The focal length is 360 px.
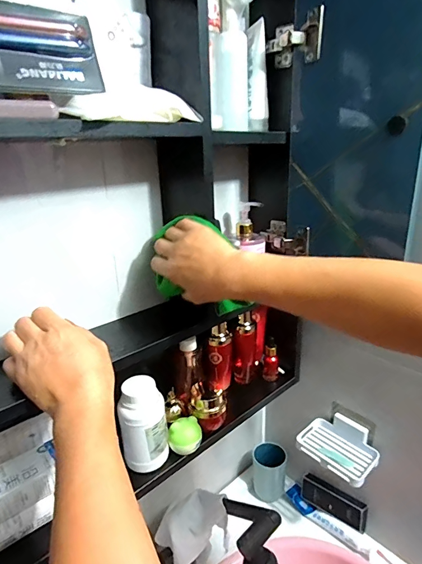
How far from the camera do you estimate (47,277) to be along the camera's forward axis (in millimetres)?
451

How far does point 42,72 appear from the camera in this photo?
35.0cm

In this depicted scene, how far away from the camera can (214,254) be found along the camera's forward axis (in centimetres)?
41.3

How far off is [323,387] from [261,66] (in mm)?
693

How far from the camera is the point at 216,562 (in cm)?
68.9

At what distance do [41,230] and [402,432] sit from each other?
801mm

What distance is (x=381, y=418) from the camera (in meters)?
0.799

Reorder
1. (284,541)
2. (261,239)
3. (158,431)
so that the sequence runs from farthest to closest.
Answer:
(284,541)
(261,239)
(158,431)

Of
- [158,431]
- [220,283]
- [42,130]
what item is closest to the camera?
[42,130]

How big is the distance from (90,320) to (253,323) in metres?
0.275

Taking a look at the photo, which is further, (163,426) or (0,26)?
(163,426)

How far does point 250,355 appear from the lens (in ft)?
2.174

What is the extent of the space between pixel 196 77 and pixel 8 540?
1.839ft

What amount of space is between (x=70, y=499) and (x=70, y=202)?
31.5cm

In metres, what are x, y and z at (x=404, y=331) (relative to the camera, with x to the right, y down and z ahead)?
(0.165, 0.042, 0.308)

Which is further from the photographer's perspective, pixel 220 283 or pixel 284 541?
pixel 284 541

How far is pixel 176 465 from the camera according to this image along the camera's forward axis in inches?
20.29

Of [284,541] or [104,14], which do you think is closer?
[104,14]

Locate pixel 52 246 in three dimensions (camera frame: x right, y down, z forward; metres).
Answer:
(-0.195, -0.043, 0.445)

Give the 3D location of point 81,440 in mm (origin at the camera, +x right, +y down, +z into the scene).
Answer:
(-111, 136, 310)

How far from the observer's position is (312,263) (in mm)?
367

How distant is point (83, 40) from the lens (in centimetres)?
36.8

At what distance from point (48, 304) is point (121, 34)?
0.332 metres
